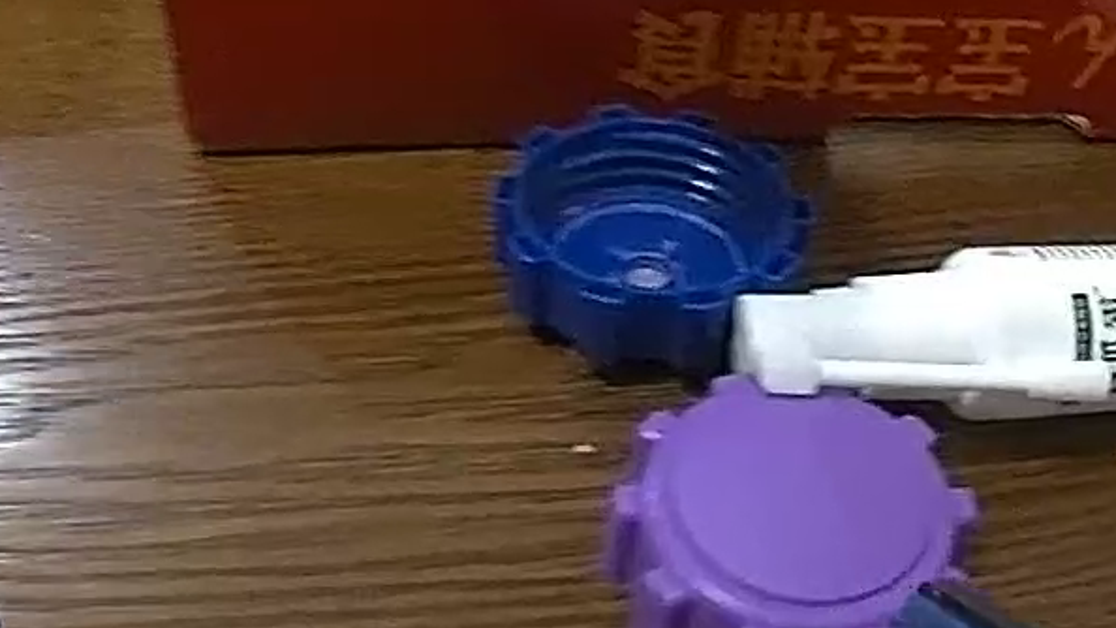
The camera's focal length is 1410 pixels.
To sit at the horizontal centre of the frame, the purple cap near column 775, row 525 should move left.
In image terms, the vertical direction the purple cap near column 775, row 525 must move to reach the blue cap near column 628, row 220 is up.
